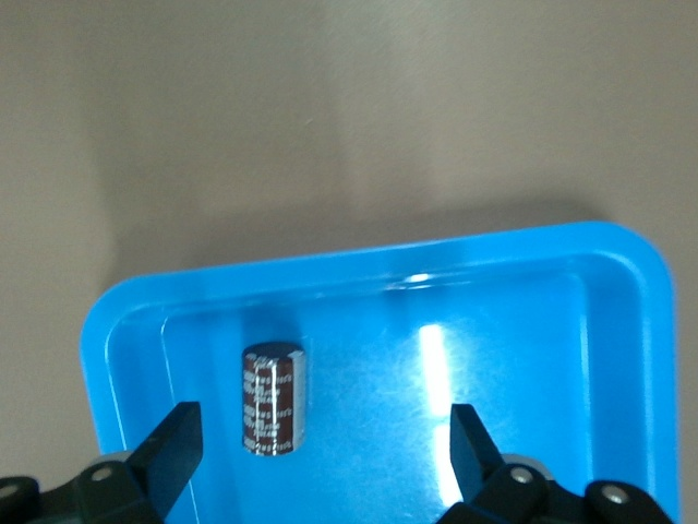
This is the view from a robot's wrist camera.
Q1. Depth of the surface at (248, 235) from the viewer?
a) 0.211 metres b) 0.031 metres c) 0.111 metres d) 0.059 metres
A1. a) 0.211 metres

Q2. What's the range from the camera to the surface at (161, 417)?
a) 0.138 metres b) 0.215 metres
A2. b) 0.215 metres

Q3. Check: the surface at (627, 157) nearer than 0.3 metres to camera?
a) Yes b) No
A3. a) Yes

